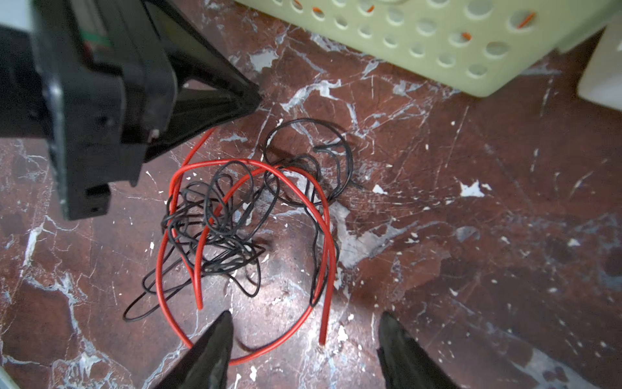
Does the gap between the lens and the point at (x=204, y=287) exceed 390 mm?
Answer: no
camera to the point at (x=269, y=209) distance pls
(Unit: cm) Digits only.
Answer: 14.9
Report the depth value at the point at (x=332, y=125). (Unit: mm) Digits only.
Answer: 144
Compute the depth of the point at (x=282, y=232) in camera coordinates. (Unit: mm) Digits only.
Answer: 149
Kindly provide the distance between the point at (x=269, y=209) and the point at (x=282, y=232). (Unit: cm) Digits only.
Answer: 1.7
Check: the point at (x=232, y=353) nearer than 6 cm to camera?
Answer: no
